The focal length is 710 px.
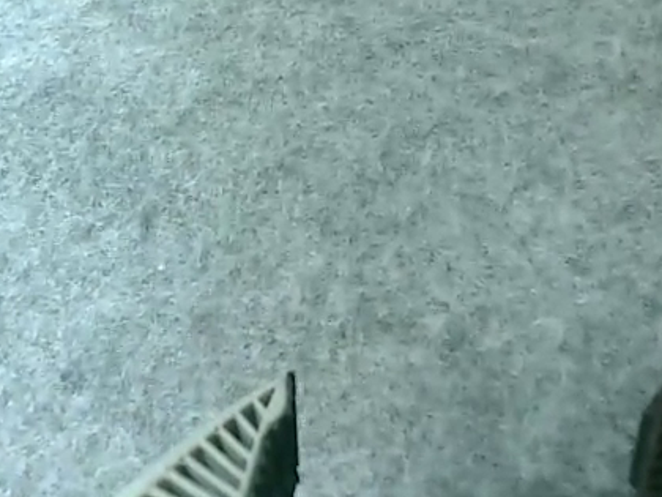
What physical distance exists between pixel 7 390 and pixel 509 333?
13.7 centimetres

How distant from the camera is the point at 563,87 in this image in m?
0.203

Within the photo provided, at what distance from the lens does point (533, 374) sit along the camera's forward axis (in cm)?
17.4

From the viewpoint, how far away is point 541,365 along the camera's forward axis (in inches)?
6.88

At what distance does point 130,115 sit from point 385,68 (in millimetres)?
79

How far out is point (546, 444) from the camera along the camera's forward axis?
0.168 m

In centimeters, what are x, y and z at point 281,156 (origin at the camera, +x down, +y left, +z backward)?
(-2.7, 1.4, -21.1)

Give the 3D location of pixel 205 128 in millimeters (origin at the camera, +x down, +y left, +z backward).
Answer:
(-36, 37, -219)

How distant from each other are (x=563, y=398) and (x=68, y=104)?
0.563ft

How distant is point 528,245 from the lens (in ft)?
0.615

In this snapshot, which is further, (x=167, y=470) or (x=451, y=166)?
(x=451, y=166)

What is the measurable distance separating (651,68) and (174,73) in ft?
0.465

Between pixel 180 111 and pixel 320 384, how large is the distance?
3.79 inches

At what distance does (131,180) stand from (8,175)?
0.039 meters

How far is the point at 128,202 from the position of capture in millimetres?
213

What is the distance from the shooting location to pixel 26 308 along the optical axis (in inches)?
8.10

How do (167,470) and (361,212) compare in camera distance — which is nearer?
(167,470)

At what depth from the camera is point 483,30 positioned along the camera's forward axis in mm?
216

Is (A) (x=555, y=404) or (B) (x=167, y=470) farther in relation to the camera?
(A) (x=555, y=404)

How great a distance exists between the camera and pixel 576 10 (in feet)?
0.697

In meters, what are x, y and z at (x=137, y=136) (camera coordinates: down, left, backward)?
(-0.034, 0.058, -0.222)
